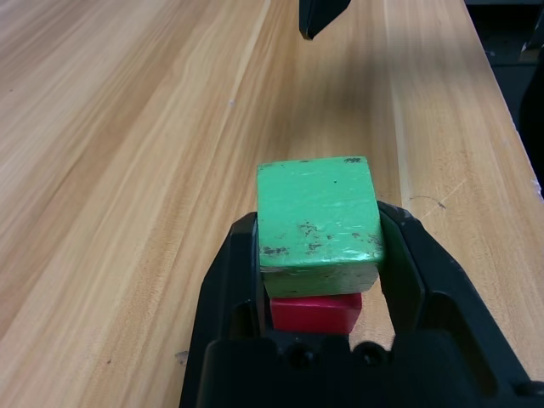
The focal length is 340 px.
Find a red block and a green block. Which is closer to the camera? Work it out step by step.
Red block: pixel (327, 314), depth ≈ 14.0 cm
Green block: pixel (320, 231), depth ≈ 11.1 cm
Comparison: 11.1 < 14.0
Closer: green block
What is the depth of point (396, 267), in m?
0.101
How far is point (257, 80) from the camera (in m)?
0.304
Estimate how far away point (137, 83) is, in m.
0.305
